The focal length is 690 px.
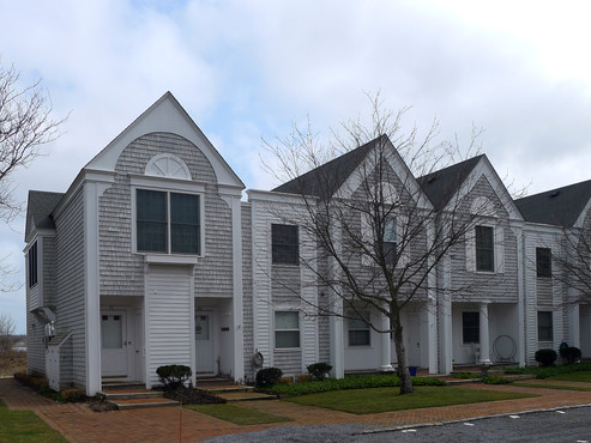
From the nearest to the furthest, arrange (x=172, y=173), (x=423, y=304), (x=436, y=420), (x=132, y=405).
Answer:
(x=436, y=420) → (x=132, y=405) → (x=172, y=173) → (x=423, y=304)

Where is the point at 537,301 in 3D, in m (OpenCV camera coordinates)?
(10.06, 3.31, 28.78)

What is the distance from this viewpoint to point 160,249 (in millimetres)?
20274

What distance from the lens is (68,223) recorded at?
858 inches

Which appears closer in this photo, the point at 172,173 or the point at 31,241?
the point at 172,173

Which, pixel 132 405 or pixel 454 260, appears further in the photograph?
pixel 454 260

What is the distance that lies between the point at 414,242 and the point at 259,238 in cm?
531

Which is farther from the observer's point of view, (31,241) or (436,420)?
(31,241)

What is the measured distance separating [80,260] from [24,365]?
30.3 metres

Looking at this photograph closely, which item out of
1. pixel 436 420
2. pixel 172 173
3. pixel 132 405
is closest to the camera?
pixel 436 420

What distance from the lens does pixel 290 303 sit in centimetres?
2278

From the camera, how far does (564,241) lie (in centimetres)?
2882

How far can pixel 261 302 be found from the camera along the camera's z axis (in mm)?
22154

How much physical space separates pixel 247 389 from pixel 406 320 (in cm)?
849

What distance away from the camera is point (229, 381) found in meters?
21.4

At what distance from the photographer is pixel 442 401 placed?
17.2 metres

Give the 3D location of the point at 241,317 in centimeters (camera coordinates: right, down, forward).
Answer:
(-168, 300, 2154)

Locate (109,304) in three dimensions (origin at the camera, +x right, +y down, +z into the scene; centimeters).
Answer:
(-562, 252, 2091)

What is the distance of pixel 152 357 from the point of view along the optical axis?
1982 cm

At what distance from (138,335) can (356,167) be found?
8229 millimetres

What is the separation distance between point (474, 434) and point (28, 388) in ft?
56.2

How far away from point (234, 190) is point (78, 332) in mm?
6265

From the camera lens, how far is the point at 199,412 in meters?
16.5
